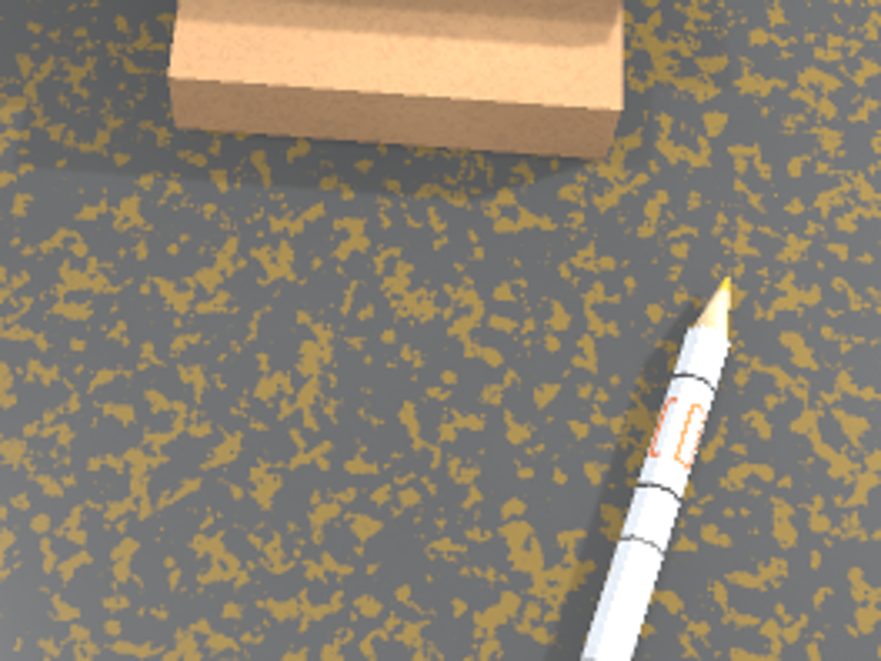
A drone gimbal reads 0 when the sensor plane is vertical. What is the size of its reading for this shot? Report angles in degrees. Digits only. 67
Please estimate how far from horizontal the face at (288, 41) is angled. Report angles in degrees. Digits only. 0
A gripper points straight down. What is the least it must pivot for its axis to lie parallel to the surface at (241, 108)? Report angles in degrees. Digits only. 0
